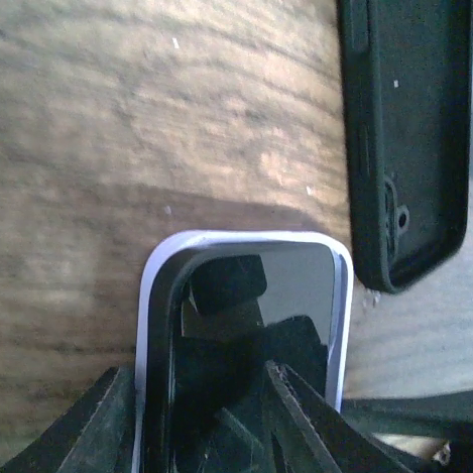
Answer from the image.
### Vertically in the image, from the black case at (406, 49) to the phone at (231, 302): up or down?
Down

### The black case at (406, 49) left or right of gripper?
Right

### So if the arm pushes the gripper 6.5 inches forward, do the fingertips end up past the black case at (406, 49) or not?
Yes

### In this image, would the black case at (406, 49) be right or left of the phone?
Right

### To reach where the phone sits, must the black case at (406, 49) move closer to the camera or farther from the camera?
Closer

